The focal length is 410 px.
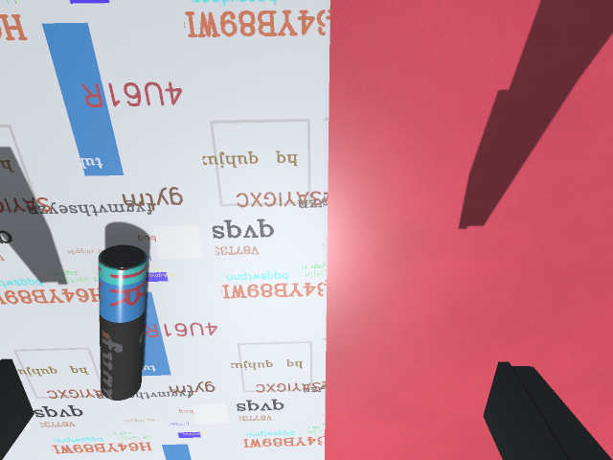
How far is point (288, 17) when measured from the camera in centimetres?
7.9

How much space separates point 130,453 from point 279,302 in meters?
0.082

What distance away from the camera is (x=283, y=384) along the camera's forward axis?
126mm

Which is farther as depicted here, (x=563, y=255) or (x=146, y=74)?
(x=563, y=255)

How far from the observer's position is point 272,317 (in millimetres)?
113

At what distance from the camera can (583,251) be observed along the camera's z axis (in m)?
0.120

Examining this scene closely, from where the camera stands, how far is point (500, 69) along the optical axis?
0.314ft

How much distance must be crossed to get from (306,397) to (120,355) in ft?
0.186

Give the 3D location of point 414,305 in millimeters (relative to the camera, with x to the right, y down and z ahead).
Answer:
(33, 23, 128)

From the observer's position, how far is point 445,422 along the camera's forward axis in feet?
0.508

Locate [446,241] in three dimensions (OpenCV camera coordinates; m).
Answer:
(0.040, 0.003, 0.117)

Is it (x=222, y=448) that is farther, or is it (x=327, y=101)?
(x=222, y=448)

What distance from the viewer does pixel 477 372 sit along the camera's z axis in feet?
0.468

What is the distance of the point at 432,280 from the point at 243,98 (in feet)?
0.250

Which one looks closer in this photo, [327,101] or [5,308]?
[327,101]

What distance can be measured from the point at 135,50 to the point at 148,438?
119mm

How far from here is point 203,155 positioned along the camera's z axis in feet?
0.299
